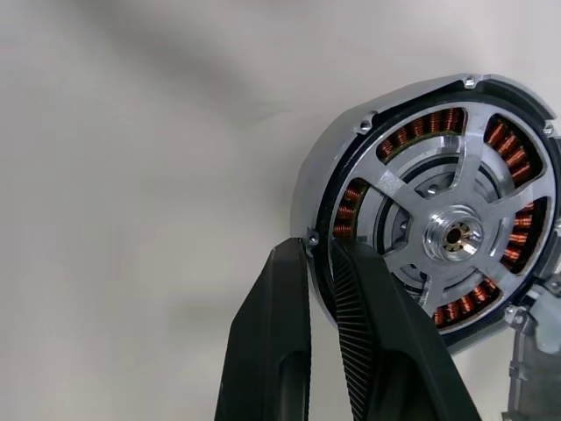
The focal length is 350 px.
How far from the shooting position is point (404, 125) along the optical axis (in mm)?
93

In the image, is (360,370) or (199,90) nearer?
(360,370)

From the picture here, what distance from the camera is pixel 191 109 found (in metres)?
0.12

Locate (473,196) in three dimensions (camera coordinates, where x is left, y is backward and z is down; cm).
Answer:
(-5.4, -9.5, -0.4)

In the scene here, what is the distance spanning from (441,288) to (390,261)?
18 millimetres

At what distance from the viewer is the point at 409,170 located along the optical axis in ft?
0.31

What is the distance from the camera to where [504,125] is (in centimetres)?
9.5

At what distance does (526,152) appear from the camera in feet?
0.33

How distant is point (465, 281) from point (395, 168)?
0.139 feet

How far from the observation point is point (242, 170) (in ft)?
0.41

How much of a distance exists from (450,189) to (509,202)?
20 millimetres

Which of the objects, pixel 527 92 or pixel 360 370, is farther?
pixel 527 92

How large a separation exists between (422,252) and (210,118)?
8.1 cm

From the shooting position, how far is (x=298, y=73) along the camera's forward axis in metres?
0.13

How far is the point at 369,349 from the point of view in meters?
0.06

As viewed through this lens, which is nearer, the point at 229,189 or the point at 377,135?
the point at 377,135

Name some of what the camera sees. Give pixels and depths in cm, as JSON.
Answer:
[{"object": "spoked rotor", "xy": [447, 233], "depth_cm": 9.5}, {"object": "motor housing", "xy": [351, 174], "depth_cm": 8.9}]

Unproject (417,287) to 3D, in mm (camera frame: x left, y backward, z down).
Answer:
(-41, -102, 22)
